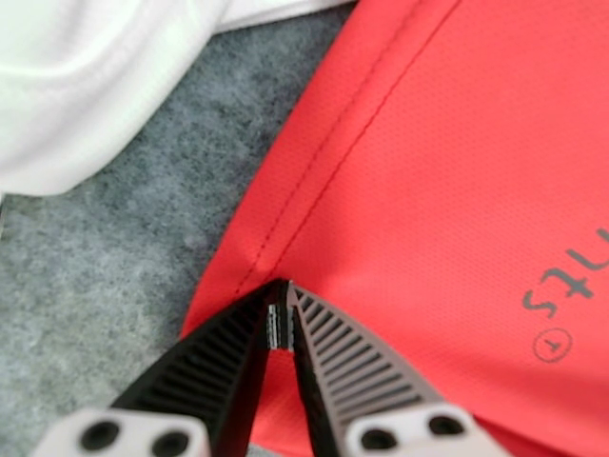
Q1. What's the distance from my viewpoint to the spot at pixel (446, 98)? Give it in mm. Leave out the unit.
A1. 113

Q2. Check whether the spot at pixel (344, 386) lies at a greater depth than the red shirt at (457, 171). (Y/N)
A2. N

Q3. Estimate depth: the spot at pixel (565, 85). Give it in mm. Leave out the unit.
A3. 112

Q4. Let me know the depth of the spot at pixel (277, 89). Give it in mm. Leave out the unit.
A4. 129

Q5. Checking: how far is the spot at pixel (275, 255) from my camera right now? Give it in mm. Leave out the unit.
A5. 127

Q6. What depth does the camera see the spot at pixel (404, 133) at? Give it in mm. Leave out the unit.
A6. 116

